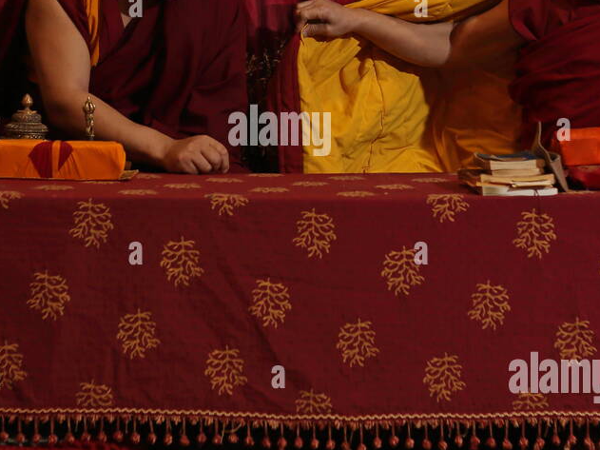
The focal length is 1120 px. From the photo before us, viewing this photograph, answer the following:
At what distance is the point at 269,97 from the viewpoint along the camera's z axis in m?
3.42

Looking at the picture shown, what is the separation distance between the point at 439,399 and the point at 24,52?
5.53 ft

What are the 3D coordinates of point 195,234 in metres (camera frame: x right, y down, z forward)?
(-0.23, 0.02, 2.49)

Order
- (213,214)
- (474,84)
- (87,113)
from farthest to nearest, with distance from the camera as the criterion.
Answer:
1. (474,84)
2. (87,113)
3. (213,214)

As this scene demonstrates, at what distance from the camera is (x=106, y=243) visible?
2.50 metres

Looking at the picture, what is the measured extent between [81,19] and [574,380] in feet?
5.55

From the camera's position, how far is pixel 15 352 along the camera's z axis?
2510 mm

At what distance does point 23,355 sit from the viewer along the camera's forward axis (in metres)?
2.51

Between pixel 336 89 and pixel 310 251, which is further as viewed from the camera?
pixel 336 89

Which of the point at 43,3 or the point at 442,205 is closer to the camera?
the point at 442,205

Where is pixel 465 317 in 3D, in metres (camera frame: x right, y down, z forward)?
(0.37, 0.20, 2.52)

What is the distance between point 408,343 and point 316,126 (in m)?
1.06

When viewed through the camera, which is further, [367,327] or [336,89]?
[336,89]

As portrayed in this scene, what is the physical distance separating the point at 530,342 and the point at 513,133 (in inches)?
42.9

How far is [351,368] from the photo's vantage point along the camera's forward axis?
8.28ft

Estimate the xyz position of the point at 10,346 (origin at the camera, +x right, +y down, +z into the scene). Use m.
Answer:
(-0.64, 0.27, 2.51)

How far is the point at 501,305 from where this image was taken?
252cm

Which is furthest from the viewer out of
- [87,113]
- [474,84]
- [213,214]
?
[474,84]

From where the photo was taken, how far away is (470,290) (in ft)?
8.26

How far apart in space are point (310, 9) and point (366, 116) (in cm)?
37

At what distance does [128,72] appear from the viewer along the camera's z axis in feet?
10.8

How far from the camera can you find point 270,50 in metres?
3.78

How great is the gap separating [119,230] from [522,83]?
1379mm
